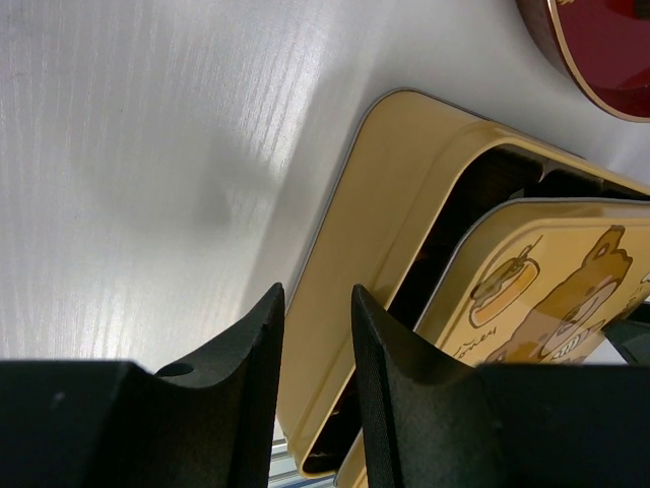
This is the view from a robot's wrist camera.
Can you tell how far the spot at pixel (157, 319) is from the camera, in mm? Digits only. 171
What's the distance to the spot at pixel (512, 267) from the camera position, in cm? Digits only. 12.5
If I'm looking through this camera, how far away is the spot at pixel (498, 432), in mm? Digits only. 33
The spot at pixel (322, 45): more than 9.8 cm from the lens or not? yes
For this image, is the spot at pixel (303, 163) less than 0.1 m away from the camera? no
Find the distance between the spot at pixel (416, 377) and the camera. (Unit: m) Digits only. 0.067
